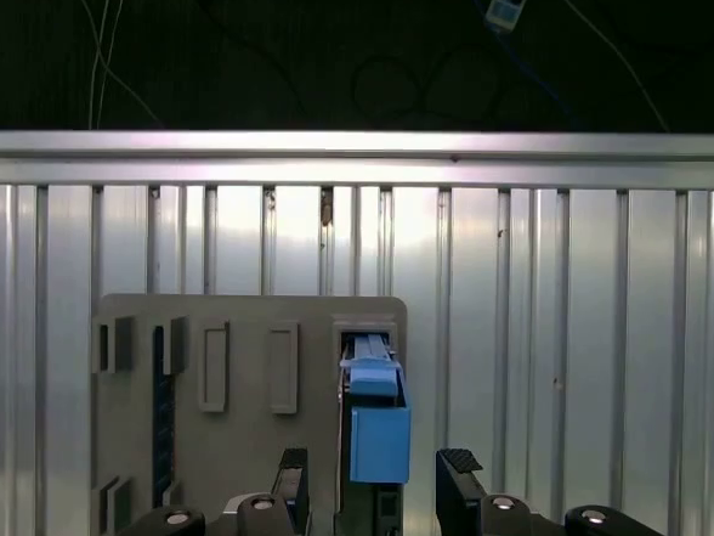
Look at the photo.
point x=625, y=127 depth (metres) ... 1.170
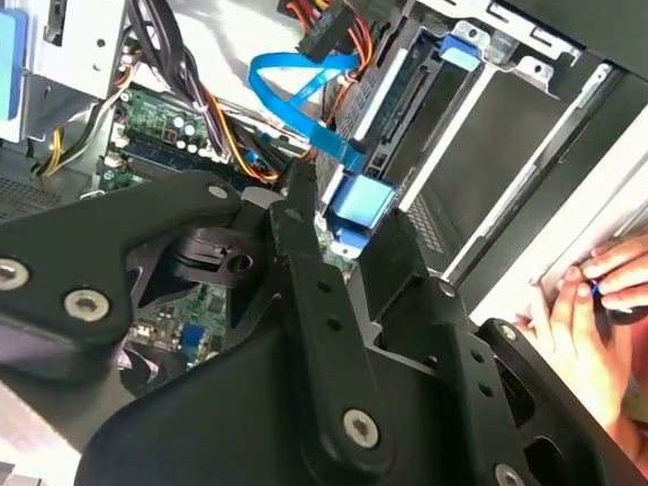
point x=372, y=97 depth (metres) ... 0.221
